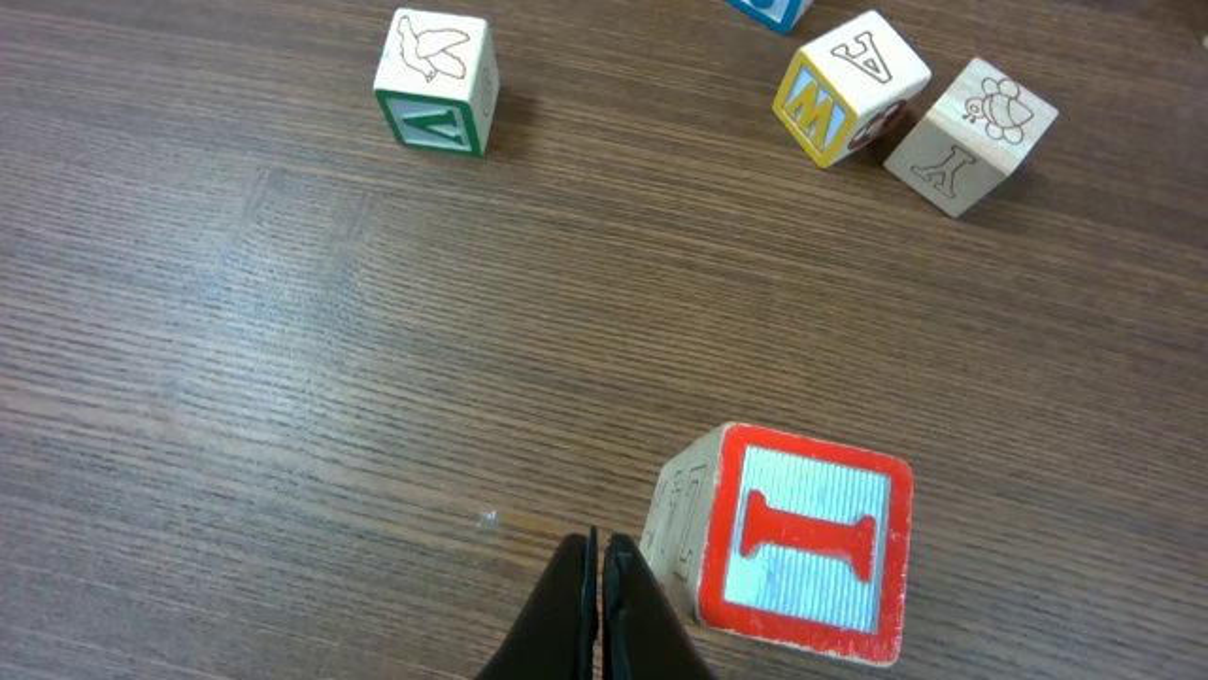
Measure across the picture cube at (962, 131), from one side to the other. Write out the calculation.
Actual size: about 3.0 cm
Edges: (933, 106), (1010, 172)
Size in pixels = sqrt((1010 - 933)^2 + (172 - 106)^2) = 101 px
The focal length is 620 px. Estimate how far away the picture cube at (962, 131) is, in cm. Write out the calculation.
Depth = focal length * actual size / size in pixels = 620 * 3.0 / 101 = 18.4 cm
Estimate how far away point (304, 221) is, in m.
0.201
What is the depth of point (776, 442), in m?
0.093
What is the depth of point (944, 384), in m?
0.191
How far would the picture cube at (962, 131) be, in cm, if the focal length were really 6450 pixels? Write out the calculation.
Depth = focal length * actual size / size in pixels = 6450 * 3.0 / 101 = 191.6 cm
